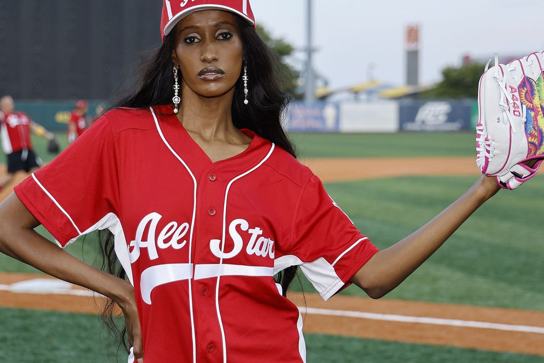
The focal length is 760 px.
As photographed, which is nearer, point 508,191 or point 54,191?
point 54,191

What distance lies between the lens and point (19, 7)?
37.4 m

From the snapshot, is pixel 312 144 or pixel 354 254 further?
pixel 312 144

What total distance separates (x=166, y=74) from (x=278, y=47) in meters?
58.1

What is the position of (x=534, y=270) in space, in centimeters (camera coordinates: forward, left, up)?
(755, -256, -87)

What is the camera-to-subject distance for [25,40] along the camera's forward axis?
37526 mm

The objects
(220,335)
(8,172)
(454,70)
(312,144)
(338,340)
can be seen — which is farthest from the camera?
(454,70)

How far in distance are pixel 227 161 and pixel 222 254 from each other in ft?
0.87

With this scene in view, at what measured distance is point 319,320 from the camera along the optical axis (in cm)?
582

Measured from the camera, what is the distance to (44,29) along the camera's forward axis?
37.7m

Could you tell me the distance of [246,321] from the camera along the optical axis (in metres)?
1.96

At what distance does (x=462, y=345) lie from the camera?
5.25 metres

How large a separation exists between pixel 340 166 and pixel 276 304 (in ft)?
58.3

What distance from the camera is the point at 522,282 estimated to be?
7040 mm

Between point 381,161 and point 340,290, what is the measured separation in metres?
19.4

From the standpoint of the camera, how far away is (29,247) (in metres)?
1.92

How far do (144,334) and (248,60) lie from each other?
851mm

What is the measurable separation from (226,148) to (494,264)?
6199mm

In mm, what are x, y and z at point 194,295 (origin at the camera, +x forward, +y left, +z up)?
(1925, 198, -289)

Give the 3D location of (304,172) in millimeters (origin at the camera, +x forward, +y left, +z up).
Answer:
(2111, -91, 25)

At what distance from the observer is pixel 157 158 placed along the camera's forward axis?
6.55 ft

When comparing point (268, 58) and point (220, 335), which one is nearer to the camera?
point (220, 335)

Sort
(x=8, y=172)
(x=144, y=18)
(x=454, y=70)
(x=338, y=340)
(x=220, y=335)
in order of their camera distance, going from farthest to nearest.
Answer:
(x=454, y=70) > (x=144, y=18) > (x=8, y=172) > (x=338, y=340) > (x=220, y=335)
